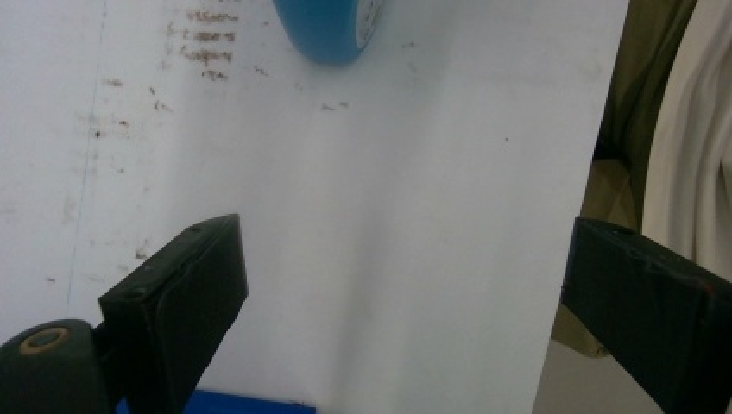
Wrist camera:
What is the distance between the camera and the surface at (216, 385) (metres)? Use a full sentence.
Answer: The surface at (216, 385) sits 0.234 m from the camera.
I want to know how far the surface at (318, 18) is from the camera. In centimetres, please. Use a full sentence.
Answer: The estimated depth of the surface at (318, 18) from the camera is 15.4 cm.
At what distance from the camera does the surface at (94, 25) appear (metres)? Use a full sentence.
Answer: The estimated depth of the surface at (94, 25) from the camera is 0.215 m.
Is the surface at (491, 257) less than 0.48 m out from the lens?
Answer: yes
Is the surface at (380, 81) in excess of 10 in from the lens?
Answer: no
